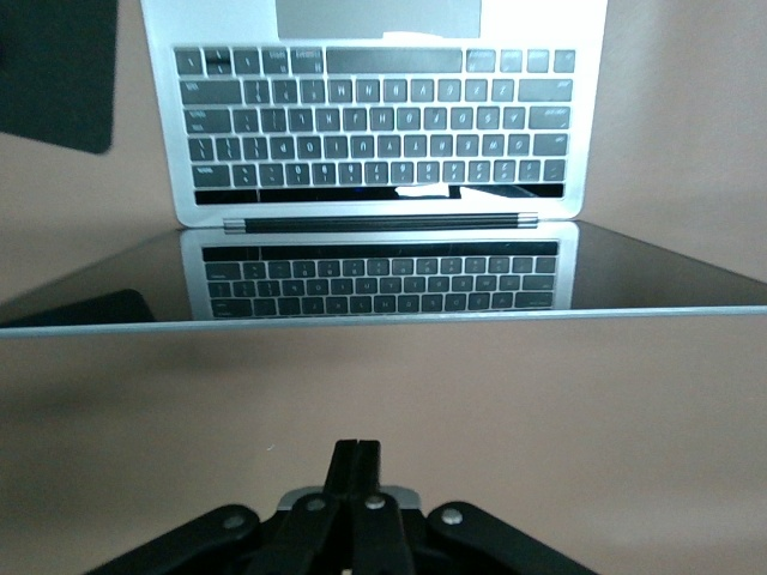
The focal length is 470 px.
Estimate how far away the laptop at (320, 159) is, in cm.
34.1
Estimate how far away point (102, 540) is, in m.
0.434
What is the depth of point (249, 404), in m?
0.397
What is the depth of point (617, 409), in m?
0.421
